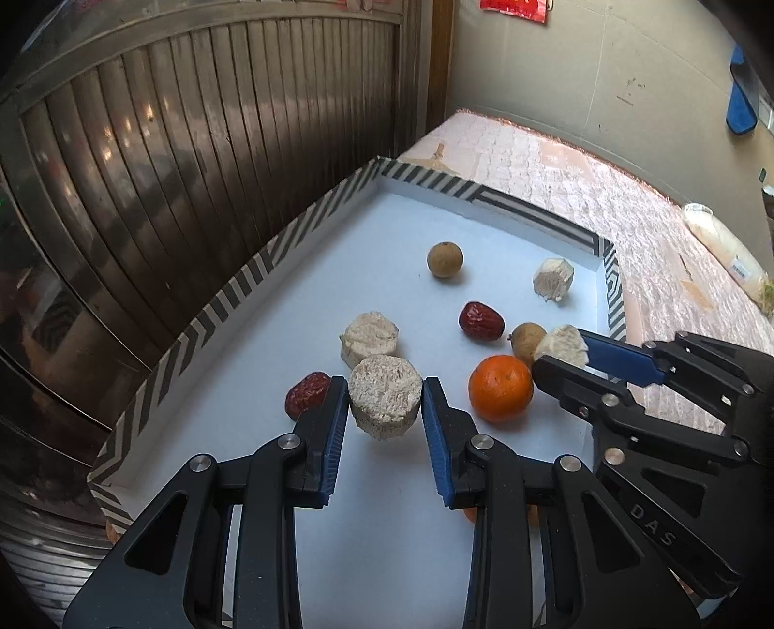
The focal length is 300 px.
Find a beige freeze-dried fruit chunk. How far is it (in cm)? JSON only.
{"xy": [385, 387], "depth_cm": 11.1}
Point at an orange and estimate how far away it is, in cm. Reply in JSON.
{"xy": [501, 389], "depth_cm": 12.9}
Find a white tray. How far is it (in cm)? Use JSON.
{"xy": [382, 558], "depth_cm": 10.5}
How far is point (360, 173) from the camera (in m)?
0.227
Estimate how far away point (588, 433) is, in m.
0.132
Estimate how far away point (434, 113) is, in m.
0.630
